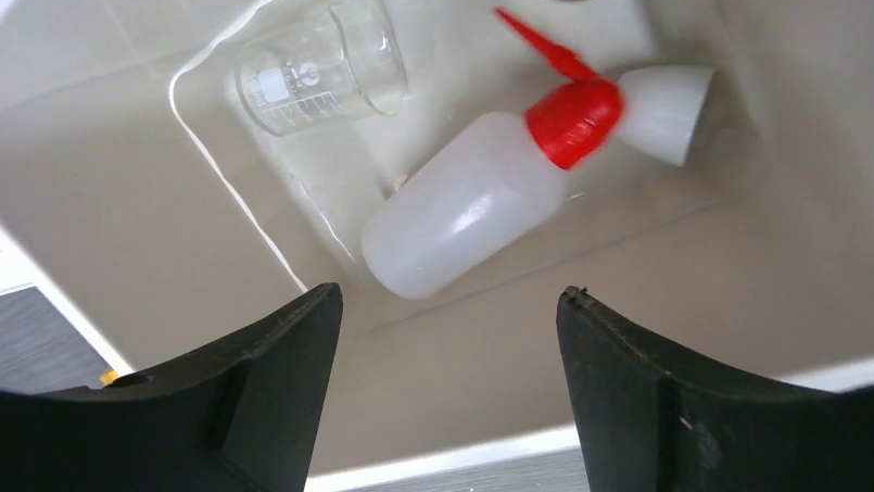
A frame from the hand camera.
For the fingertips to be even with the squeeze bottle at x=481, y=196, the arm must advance 75 mm.
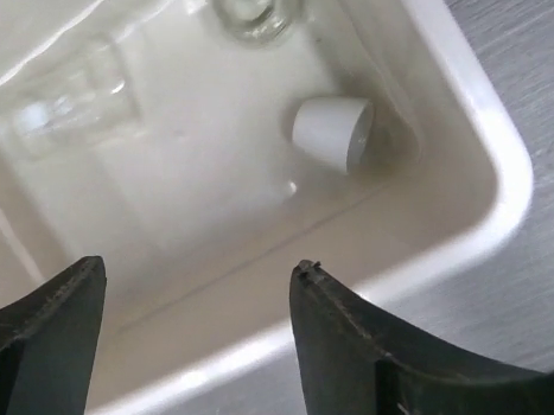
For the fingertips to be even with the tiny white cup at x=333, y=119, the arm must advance 142 mm.
